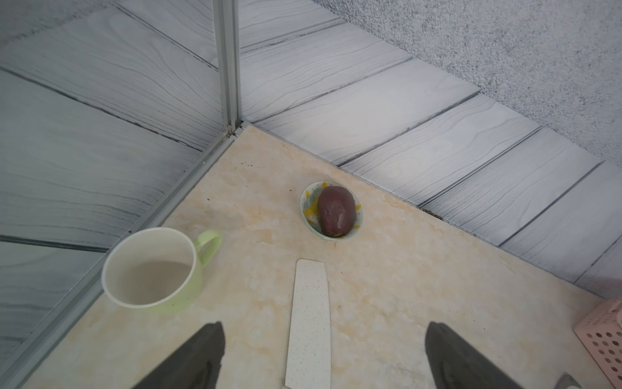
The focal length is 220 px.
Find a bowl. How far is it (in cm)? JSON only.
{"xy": [309, 195], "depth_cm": 40.7}
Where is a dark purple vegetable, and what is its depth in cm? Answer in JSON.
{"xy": [335, 201], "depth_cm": 37.0}
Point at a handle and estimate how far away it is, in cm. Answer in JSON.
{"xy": [210, 235], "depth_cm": 26.8}
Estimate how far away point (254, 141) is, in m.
0.491
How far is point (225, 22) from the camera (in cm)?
35.8
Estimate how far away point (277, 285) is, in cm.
34.8
